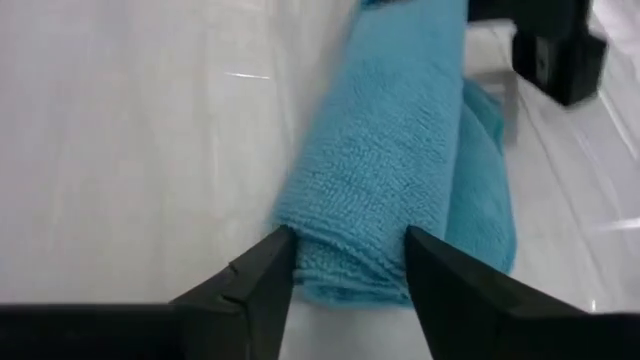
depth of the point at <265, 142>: 150 mm
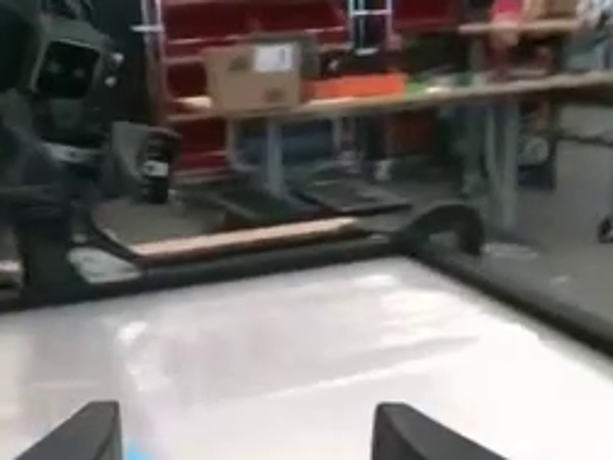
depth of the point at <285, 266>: 773 mm
